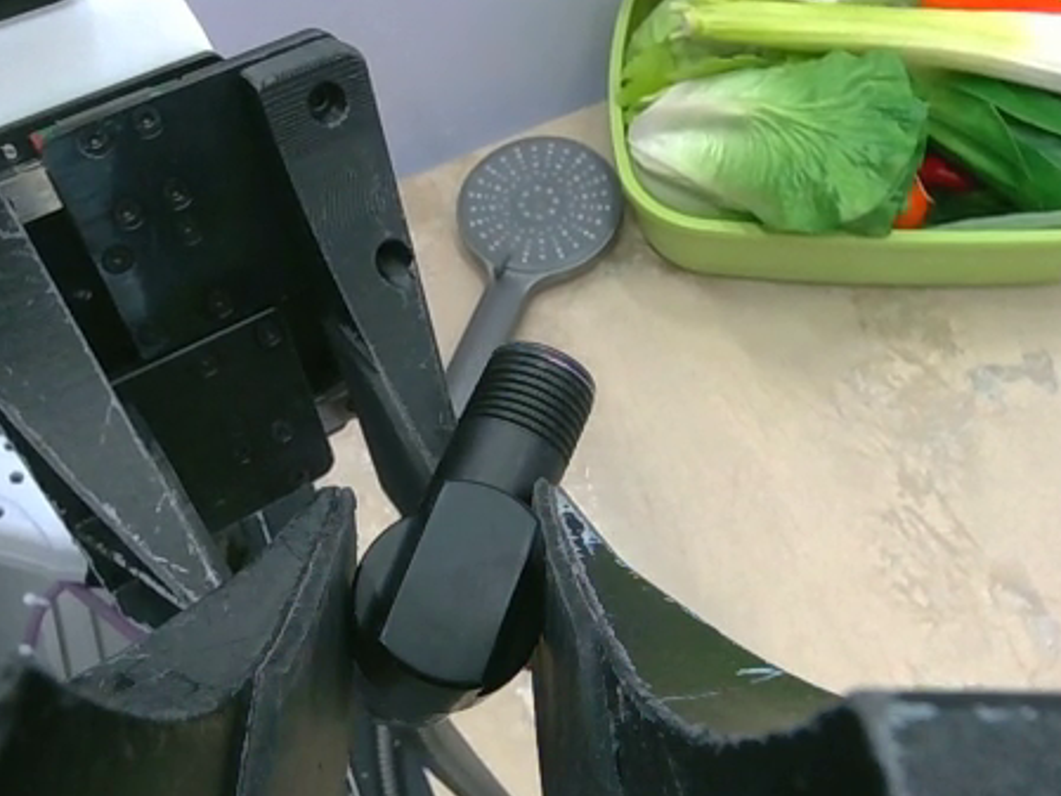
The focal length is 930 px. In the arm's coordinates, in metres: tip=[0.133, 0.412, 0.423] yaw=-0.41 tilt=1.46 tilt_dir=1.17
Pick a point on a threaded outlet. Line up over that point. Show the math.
Threaded outlet: at (537, 390)
Where the gripper would land: (444, 506)
Gap right in the picture ≈ 0.016 m
Gap up in the picture ≈ 0.018 m
Picture right, in the arm's axes = (cos(yaw), sin(yaw)) = (cos(-0.41), sin(-0.41)) = (0.917, -0.399)
Picture up, in the arm's axes = (-sin(yaw), cos(yaw)) = (0.399, 0.917)
Move = gap right × picture right + gap up × picture up = 0.016 × (0.917, -0.399) + 0.018 × (0.399, 0.917) = (0.022, 0.010) m
Goal = tip + move = (0.133, 0.412) + (0.022, 0.010) = (0.155, 0.422) m
Distance to move = √(0.022² + 0.010²) = 0.024 m
Lined up before moving (within 0.02 m)? 0.024 ≥ 0.02, so no
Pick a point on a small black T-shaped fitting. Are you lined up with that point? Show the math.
Small black T-shaped fitting: at (452, 579)
Where the gripper would land: (444, 506)
Gap right in the picture ≈ 0.004 m
Gap up in the picture ≈ -0.022 m
Picture right, in the arm's axes = (cos(yaw), sin(yaw)) = (cos(-0.41), sin(-0.41)) = (0.917, -0.399)
Picture up, in the arm's axes = (-sin(yaw), cos(yaw)) = (0.399, 0.917)
Move = gap right × picture right + gap up × picture up = 0.004 × (0.917, -0.399) + (-0.022) × (0.399, 0.917) = (-0.005, -0.022) m
Goal = tip + move = (0.133, 0.412) + (-0.005, -0.022) = (0.128, 0.390) m
Distance to move = √((-0.005)² + (-0.022)²) = 0.023 m
Lined up (within 0.02 m)? 0.023 ≥ 0.02, so no
